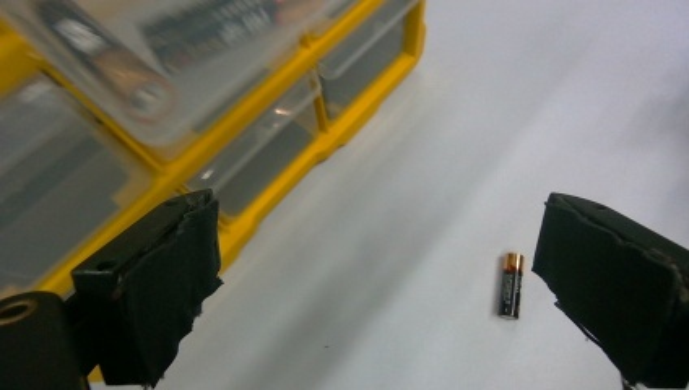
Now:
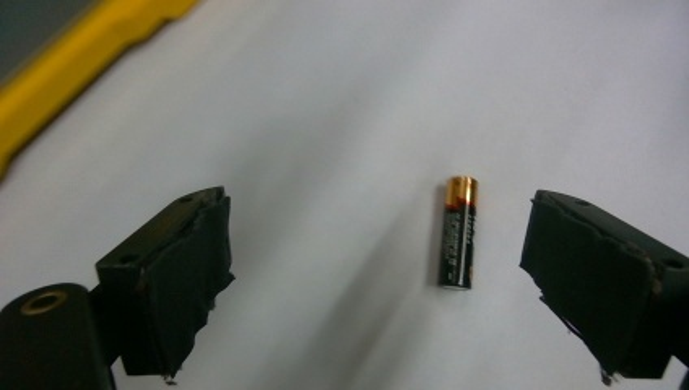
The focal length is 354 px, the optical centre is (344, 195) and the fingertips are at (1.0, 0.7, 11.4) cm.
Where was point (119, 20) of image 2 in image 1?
[319, 151]
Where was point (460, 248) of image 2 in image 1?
[512, 294]
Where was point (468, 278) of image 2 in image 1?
[517, 312]
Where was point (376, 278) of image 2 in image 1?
[459, 309]
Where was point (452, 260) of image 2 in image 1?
[507, 301]
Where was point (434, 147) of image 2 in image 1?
[497, 233]
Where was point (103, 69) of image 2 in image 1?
[301, 174]
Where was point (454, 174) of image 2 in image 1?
[509, 251]
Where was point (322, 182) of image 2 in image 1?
[428, 249]
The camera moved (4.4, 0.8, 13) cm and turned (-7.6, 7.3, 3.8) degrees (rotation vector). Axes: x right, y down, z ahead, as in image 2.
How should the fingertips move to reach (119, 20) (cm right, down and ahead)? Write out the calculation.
In image 1: (319, 151)
Lens distortion: small
Without the rotation = (319, 151) rotated by (7.6, -7.3, -3.8) degrees = (267, 104)
Shift in x = 267 - 119 = 148 px
Pixels from centre = 267 - 344 = -77 px
Depth = (focal length * move right - pixels from centre * move ahead) / shift = (354 * 4.4 - (-77) * 13) / 148 = (1557.6 - (-1001)) / 148 = 2558.6 / 148 = 17.3 cm
Right of the camera ~ -11.1 cm
Down from the camera ~ -8.7 cm
From the fingertips = (right, down, depth) - fingertips = (-11.1, -8.7, 17.3) - (1.0, 0.7, 11.4) = (-12.1, -9.4, 5.9) cm
Between the fingers? no
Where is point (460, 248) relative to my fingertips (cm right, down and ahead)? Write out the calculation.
In image 1: (512, 294)
Lens distortion: small, but there's too little parallax to triangulate reliably
Depth ~ 14.7 cm
Right of the camera = (x - centre x) * depth / focal length = (460 - 344) * 14.7 / 354 = 4.8 cm
Down from the camera = (y - centre y) * depth / focal length = (248 - 195) * 14.7 / 354 = 2.2 cm
From the fingertips = (right, down, depth) - fingertips = (4.8, 2.2, 14.7) - (1.0, 0.7, 11.4) = (3.8, 1.5, 3.3) cm
Between the fingers? no
